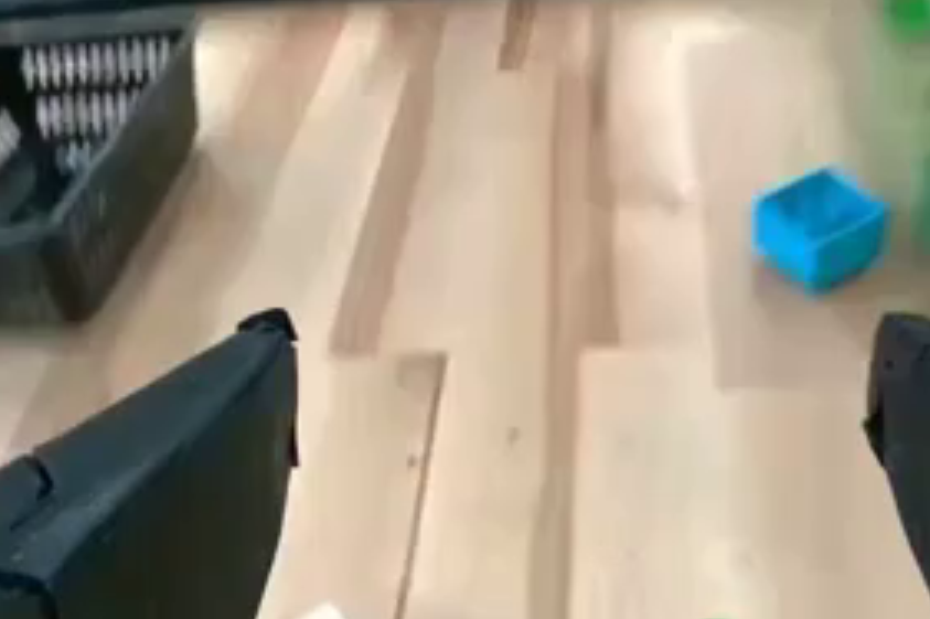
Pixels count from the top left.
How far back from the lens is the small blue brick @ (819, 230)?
roughly 35.5cm

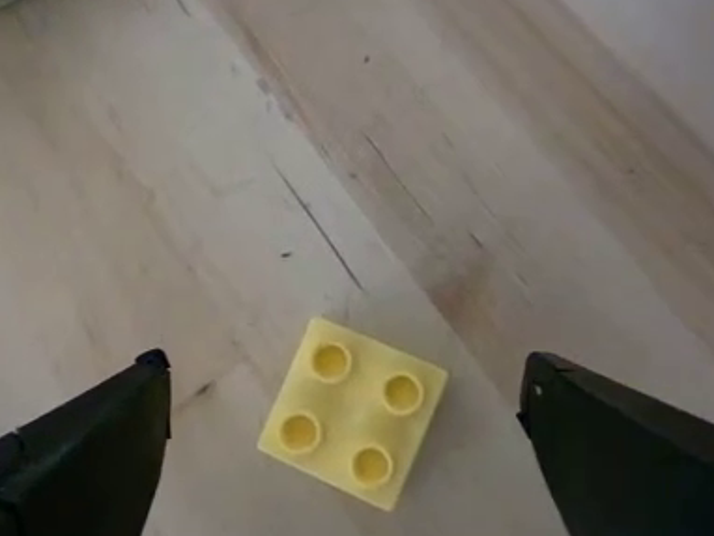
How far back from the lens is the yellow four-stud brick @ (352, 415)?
roughly 13.6cm

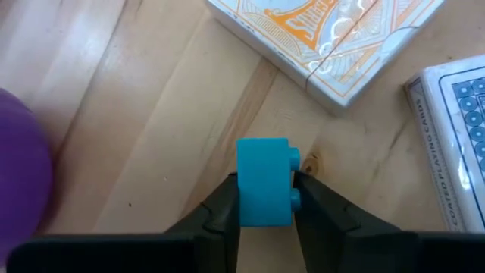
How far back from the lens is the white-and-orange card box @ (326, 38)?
roughly 10.3cm

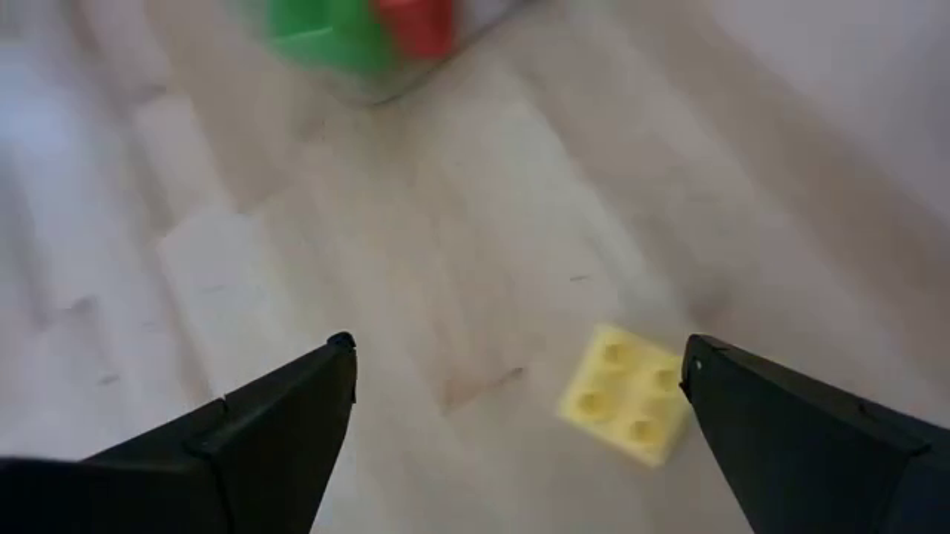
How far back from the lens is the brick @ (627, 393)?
roughly 15.3cm

